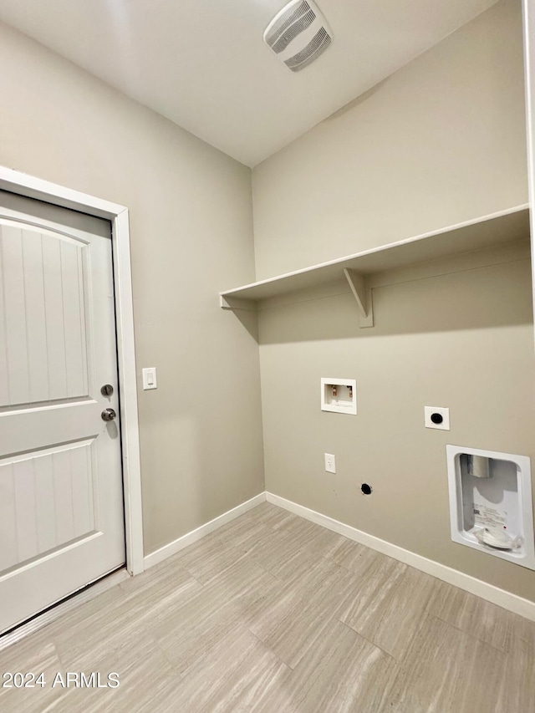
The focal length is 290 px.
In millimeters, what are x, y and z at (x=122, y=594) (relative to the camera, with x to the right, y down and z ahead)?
(-727, 1194, 1464)

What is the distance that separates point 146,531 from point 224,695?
0.85 metres

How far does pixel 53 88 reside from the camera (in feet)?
4.57

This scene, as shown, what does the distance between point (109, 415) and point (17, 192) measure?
44.1 inches

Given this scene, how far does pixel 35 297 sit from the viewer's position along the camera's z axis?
1.36 m

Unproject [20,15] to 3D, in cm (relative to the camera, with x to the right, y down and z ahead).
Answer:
(-105, -145, 124)

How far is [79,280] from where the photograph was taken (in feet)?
4.92

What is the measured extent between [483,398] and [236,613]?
1507 millimetres

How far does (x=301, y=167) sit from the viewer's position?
2.01 m

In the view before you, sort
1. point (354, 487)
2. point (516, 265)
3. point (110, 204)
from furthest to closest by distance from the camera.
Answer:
point (354, 487), point (110, 204), point (516, 265)

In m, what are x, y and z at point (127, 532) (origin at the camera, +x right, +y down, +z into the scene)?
(-0.77, 0.97, 1.62)

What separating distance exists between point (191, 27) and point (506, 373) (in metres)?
2.11

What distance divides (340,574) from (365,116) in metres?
2.55

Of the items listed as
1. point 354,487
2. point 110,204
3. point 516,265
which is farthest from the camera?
point 354,487

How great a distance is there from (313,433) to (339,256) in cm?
118

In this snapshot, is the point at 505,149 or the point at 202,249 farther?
the point at 202,249

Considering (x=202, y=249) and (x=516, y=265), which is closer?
(x=516, y=265)

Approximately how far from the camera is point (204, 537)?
6.22ft

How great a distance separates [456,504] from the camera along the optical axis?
142 cm

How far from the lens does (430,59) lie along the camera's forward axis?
1450 mm

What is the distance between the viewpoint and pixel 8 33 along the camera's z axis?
4.19 feet

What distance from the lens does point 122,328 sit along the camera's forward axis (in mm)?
1583

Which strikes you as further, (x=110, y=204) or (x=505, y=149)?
(x=110, y=204)
